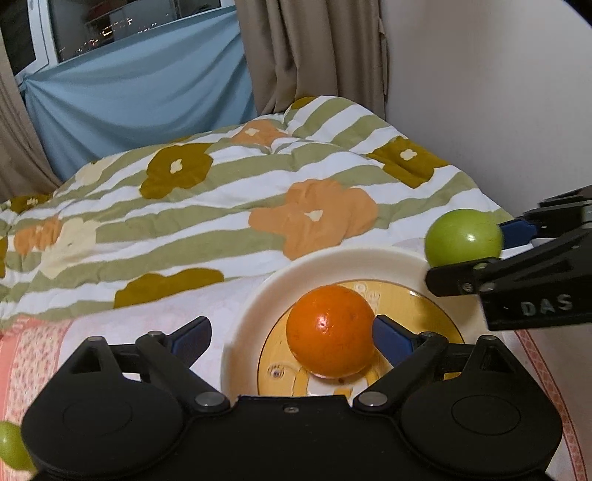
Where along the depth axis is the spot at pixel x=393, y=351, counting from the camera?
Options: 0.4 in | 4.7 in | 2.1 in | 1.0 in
4.7 in
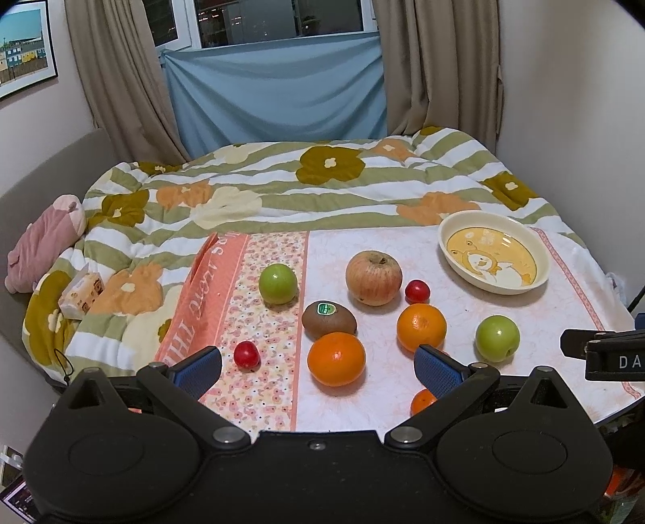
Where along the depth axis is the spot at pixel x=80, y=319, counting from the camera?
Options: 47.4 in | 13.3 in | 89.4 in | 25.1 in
25.1 in
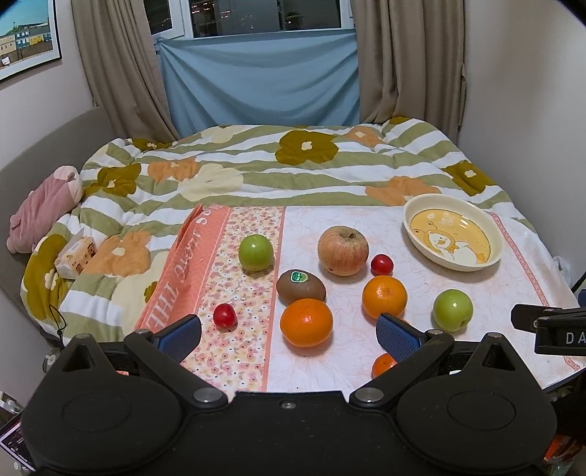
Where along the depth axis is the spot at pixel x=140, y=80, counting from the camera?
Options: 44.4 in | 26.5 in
44.4 in
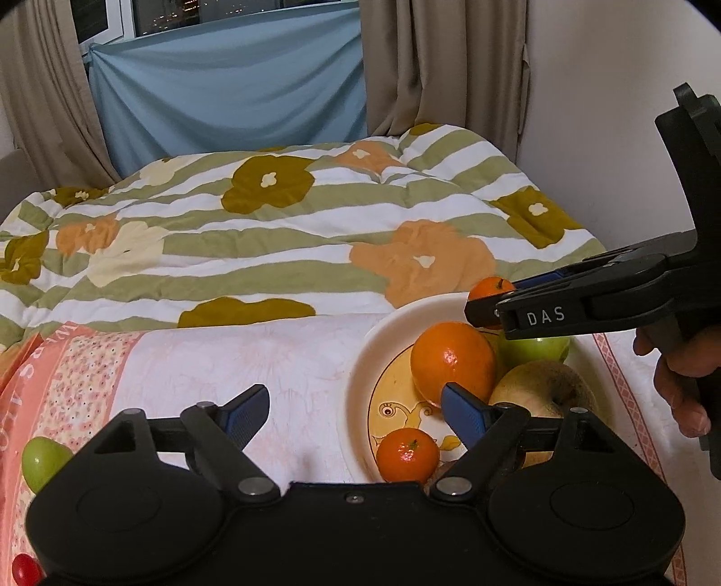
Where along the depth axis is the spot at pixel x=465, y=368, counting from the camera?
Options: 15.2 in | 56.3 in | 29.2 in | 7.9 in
7.9 in
